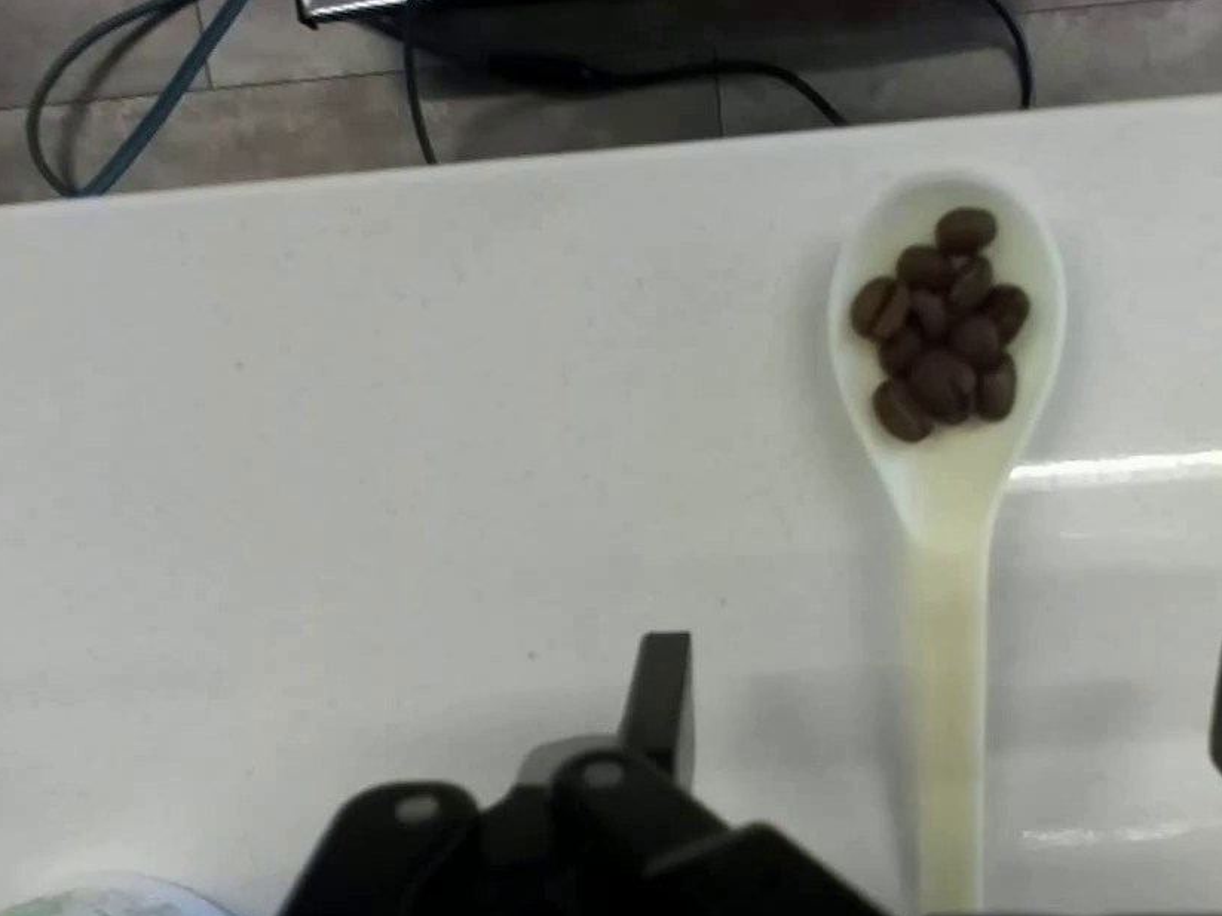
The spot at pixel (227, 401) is 0.000 meters above the table.
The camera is 0.178 meters above the table.
